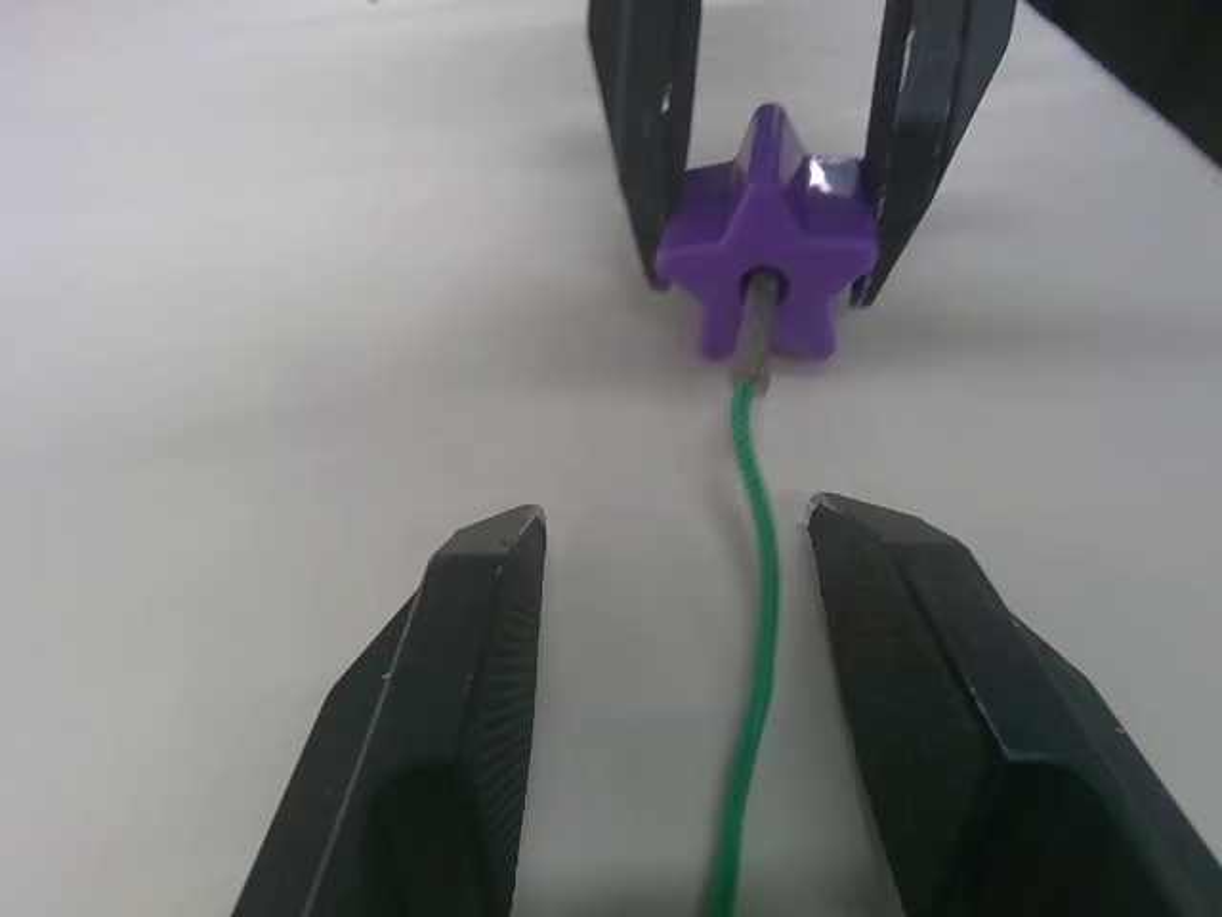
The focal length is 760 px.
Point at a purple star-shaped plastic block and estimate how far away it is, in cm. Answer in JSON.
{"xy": [783, 211], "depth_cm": 10.0}
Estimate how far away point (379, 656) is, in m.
0.070
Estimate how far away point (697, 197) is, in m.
0.117
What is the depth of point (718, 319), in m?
0.120
